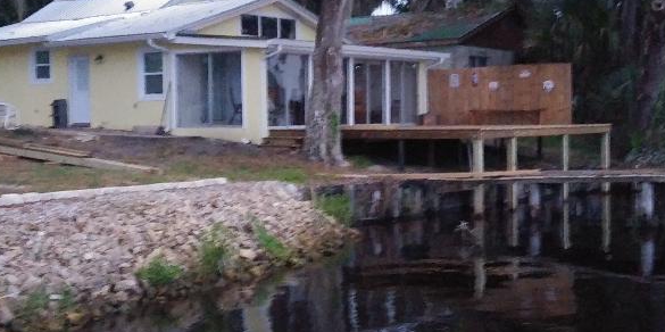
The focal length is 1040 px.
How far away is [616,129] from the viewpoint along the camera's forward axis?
2789 cm

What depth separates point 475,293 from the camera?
14005mm

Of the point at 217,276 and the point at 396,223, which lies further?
the point at 396,223

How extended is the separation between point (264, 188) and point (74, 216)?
178 inches

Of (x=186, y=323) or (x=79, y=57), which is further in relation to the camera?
(x=79, y=57)

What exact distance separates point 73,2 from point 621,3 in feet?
51.0

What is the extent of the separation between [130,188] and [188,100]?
309 inches

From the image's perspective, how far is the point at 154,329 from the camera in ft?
39.3

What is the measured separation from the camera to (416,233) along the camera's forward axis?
19.8m

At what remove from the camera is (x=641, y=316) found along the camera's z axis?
41.5 feet

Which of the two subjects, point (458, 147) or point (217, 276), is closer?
point (217, 276)

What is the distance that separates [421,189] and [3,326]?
1158 centimetres

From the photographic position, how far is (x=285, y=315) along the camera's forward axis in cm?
1272

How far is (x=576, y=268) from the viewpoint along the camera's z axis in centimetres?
1611

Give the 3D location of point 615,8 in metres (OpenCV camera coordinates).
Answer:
(7.85, -4.37, 29.07)

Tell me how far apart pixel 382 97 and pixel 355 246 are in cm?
927

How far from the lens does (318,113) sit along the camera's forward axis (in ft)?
70.3

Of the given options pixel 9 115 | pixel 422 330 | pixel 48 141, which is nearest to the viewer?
pixel 422 330

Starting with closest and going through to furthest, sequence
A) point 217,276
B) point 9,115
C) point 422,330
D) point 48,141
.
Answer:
1. point 422,330
2. point 217,276
3. point 48,141
4. point 9,115

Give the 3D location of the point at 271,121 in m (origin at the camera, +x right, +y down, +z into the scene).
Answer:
(-1.43, -1.04, 24.20)

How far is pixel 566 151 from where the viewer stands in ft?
76.2

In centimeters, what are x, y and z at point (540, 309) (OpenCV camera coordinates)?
(257, 178, 1299)

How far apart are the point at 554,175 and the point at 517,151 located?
7.46 meters
